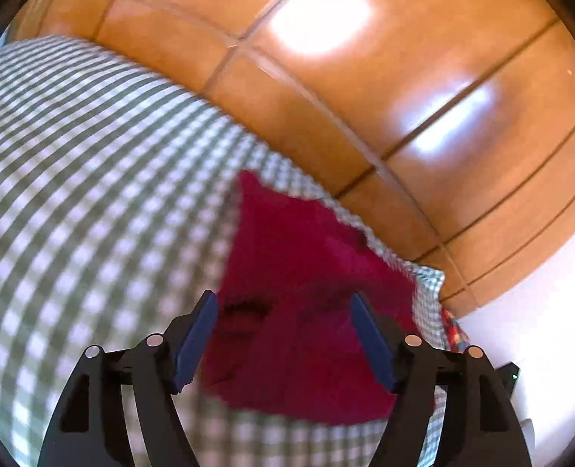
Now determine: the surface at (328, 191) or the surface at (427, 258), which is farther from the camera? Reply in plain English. The surface at (427, 258) is more distant.
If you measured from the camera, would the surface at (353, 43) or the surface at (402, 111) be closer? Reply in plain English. That's the surface at (353, 43).
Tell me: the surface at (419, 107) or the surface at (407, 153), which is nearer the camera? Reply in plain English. The surface at (419, 107) is nearer the lens.
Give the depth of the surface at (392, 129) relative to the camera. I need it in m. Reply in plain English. Roughly 0.454 m.
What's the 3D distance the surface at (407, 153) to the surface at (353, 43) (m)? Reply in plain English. About 0.288 m apart.
